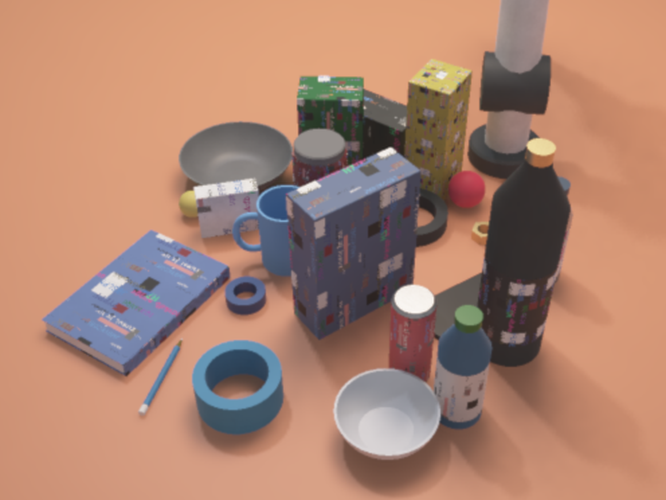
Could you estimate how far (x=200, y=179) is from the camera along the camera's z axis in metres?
1.37

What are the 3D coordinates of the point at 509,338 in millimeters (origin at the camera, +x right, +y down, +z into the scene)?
(217, 108, 1064)

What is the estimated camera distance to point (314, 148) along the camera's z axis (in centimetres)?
120.9

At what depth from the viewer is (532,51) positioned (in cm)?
126.6

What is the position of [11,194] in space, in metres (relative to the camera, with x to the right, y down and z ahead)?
(-0.500, -0.087, 1.373)

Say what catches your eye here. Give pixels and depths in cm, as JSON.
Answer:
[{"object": "ball", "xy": [466, 188], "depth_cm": 129.2}, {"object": "box", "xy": [226, 206], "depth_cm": 125.9}, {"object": "book", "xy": [137, 301], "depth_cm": 116.5}, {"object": "can", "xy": [412, 331], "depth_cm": 100.4}]

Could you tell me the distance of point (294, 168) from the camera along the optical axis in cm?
122.8

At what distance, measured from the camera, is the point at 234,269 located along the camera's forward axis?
1240mm

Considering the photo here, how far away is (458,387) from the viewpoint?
0.98m

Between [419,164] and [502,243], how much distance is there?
14.14 inches

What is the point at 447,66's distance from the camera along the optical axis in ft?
4.12

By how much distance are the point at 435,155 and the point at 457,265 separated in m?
0.17

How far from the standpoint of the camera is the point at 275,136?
1412mm
